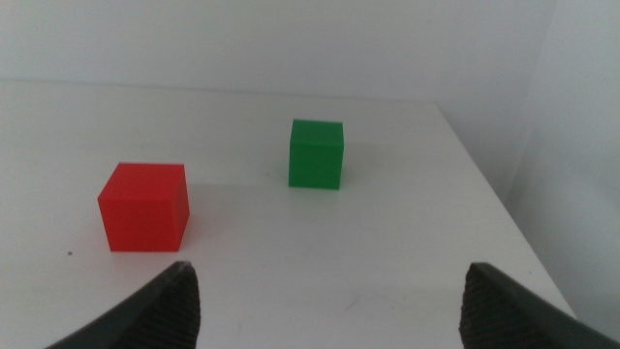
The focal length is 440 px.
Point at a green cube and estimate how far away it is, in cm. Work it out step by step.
Pixel: (317, 153)
Edge pixels: (314, 188), (318, 121)
Size in the image = sqrt((318 - 314)^2 + (188 - 121)^2) = 67 px
Physical size: about 6.8 cm
Distance from the camera = focal length * physical size / size in the image = 440 * 6.8 / 67 = 44.7 cm
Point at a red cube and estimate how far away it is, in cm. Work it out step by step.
Pixel: (143, 206)
Edge pixels: (143, 163), (143, 251)
Size in the image = 251 - 163 = 88 px
Physical size: about 7.0 cm
Distance from the camera = focal length * physical size / size in the image = 440 * 7.0 / 88 = 35.0 cm
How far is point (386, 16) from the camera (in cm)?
58.9
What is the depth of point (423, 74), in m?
0.633
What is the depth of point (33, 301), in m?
0.291
